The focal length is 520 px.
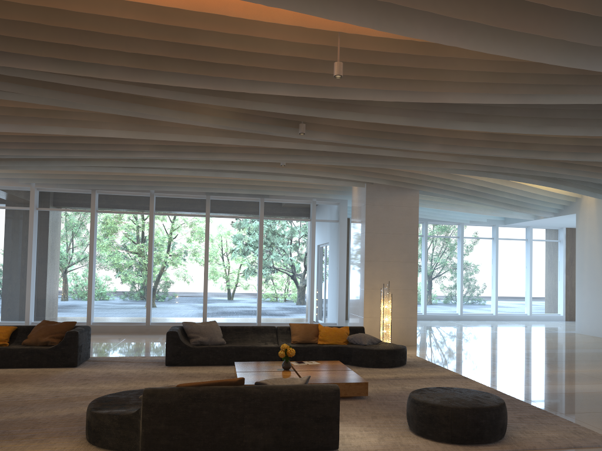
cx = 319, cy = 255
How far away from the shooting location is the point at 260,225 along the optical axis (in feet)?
44.4

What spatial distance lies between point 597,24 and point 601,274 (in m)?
11.4

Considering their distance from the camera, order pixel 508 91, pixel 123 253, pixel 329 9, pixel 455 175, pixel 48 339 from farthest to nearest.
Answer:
pixel 123 253 > pixel 455 175 > pixel 48 339 > pixel 508 91 > pixel 329 9

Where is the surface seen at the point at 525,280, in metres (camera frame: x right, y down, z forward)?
(7.69, 0.95, 19.45)

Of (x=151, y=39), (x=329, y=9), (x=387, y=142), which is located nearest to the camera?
(x=329, y=9)

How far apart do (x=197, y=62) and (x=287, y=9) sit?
1.83m

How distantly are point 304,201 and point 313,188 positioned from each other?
978 millimetres

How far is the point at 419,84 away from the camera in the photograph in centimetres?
568

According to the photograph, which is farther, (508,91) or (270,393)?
(508,91)

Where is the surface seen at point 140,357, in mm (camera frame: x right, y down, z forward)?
(-3172, 1813, 9276)

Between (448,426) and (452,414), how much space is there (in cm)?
11

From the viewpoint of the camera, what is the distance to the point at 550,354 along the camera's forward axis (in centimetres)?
1082

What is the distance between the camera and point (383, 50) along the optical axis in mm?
5269

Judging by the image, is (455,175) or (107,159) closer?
(107,159)

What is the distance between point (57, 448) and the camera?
449cm

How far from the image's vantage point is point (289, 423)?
4455 mm

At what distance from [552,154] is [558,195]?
7.08 metres

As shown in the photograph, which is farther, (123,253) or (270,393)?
(123,253)

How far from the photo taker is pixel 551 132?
698 cm

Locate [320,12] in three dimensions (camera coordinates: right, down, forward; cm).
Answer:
(1, -183, 392)

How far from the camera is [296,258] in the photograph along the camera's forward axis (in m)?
13.9

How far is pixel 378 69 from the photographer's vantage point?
5.52m

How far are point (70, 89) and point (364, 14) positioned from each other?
3737mm
